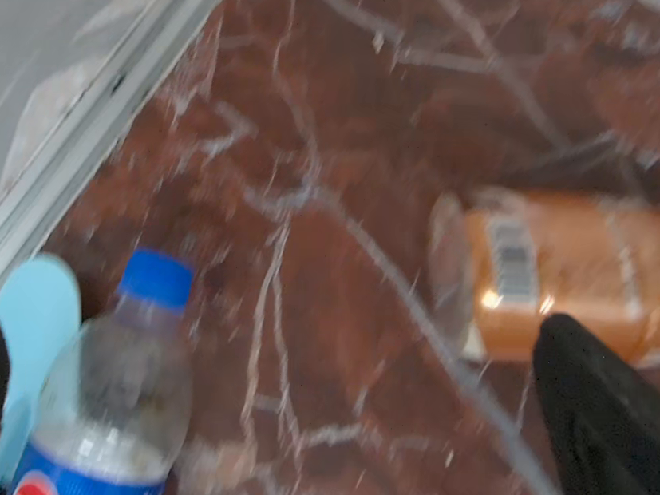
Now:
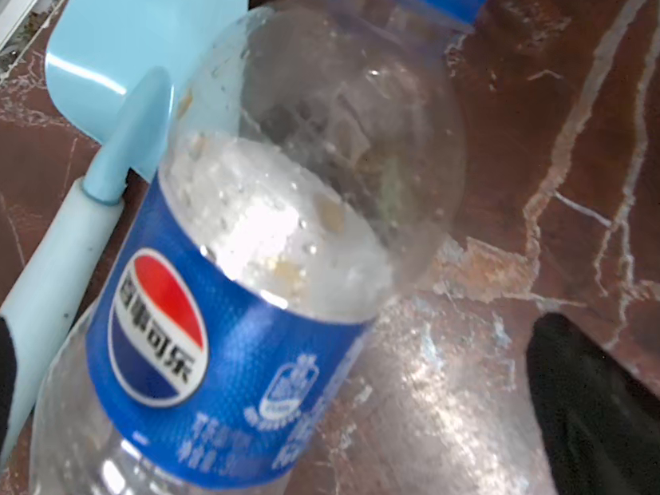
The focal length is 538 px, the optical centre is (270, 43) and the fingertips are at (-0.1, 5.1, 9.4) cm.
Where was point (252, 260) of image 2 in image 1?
[84, 454]
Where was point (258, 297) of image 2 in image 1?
[91, 478]
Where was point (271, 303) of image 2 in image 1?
[98, 480]
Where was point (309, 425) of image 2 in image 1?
out of view
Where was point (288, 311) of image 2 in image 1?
[104, 479]
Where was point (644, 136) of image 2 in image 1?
[284, 351]
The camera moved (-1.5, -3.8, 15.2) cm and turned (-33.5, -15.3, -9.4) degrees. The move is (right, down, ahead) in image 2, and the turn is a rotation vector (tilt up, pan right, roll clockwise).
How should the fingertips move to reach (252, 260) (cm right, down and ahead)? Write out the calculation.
Match in image 1: (84, 454)
Lens distortion: small, but non-square pixels can throw off triangulation
Depth by eye ≈ 9.5 cm
Right of the camera ≈ -0.3 cm
Down from the camera ≈ 3.6 cm
From the fingertips = (right, down, depth) − fingertips = (-0.3, 3.6, 9.5) − (-0.1, 5.1, 9.4) = (-0.2, -1.5, 0.1) cm
Between the fingers? maybe
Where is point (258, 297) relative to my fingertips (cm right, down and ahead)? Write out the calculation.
Match in image 1: (91, 478)
Lens distortion: small, but non-square pixels can throw off triangulation
Depth by eye ≈ 9.5 cm
Right of the camera ≈ -0.2 cm
Down from the camera ≈ 4.2 cm
From the fingertips = (right, down, depth) − fingertips = (-0.2, 4.2, 9.5) − (-0.1, 5.1, 9.4) = (-0.1, -0.9, 0.1) cm
Between the fingers? maybe
